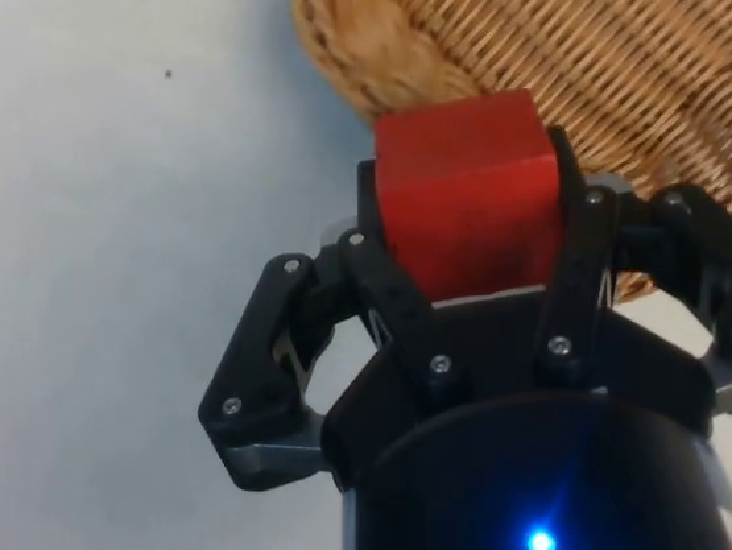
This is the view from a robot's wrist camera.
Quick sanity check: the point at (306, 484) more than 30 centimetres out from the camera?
yep
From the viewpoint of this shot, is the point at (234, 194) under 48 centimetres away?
yep
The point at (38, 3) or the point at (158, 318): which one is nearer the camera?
the point at (38, 3)
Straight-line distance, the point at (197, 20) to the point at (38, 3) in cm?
6.6 centimetres
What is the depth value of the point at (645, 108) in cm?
33.5 centimetres
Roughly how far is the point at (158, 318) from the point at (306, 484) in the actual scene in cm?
13.1 centimetres
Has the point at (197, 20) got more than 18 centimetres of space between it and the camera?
yep
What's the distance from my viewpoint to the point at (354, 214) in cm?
38.5 centimetres
